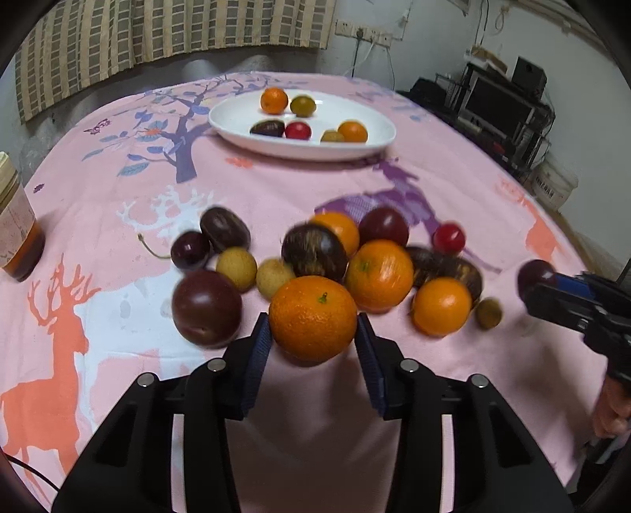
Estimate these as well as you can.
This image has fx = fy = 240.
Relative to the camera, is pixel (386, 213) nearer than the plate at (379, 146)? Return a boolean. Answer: True
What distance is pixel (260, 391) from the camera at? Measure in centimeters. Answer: 11.2 cm.
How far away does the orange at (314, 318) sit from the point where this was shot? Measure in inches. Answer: 4.0 in.
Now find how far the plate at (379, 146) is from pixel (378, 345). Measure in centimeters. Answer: 22.1 cm.
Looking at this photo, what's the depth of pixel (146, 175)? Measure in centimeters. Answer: 21.0 cm.
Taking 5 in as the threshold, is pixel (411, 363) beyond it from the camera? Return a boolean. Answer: False
